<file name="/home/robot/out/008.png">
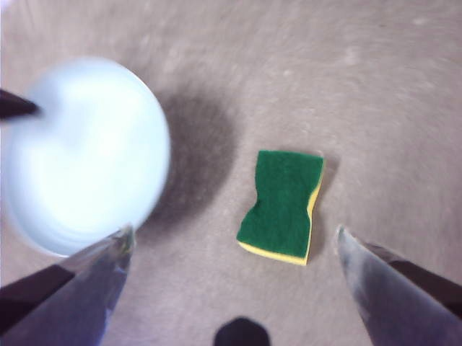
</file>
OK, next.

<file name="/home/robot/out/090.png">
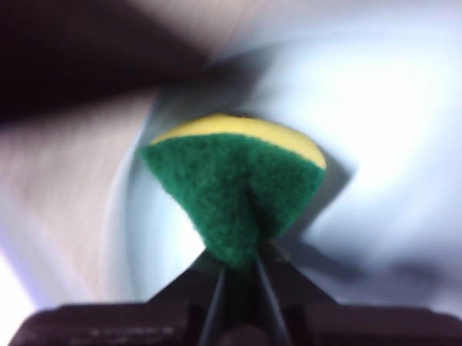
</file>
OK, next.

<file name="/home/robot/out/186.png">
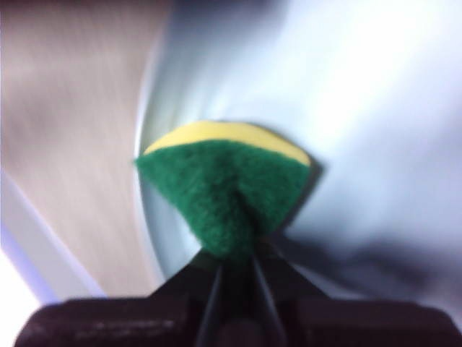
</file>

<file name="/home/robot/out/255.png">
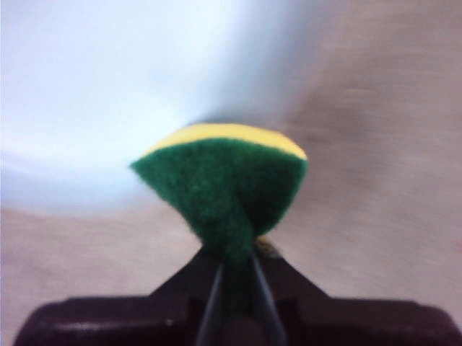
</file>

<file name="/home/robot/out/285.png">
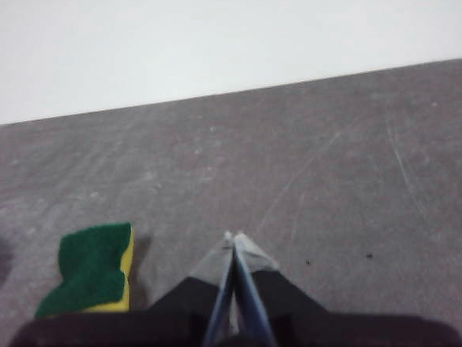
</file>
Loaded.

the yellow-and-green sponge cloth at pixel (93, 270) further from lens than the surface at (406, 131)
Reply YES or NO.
NO
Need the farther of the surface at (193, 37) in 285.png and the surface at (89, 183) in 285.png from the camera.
the surface at (193, 37) in 285.png
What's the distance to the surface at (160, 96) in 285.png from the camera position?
80.4 centimetres
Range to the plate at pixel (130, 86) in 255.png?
21.5 centimetres
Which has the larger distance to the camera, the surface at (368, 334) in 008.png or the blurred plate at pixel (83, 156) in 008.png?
the blurred plate at pixel (83, 156) in 008.png
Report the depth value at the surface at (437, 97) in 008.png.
33.4 centimetres
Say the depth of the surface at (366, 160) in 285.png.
44.3 centimetres
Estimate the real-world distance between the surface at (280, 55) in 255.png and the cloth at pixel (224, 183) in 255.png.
15.2 centimetres
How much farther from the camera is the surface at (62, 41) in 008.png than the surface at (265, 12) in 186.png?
48.0 centimetres
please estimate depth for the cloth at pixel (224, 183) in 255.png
11.1 centimetres
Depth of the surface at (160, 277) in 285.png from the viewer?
32.6 centimetres
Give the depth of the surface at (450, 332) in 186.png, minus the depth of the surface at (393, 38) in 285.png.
-67.0 centimetres
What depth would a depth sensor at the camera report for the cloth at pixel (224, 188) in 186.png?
11.0 centimetres
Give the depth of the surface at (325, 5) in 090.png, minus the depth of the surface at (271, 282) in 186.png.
6.4 centimetres
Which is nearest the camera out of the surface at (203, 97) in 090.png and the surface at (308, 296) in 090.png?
the surface at (308, 296) in 090.png
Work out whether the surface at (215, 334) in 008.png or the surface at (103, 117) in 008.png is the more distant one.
the surface at (103, 117) in 008.png
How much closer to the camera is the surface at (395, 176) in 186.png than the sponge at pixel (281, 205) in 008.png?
19.4 centimetres
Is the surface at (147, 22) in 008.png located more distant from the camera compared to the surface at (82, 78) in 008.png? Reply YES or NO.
YES
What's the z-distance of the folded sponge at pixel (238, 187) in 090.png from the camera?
10.9 centimetres
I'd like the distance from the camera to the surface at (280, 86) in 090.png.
15.6 centimetres
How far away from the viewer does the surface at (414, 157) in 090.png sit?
13.8 centimetres
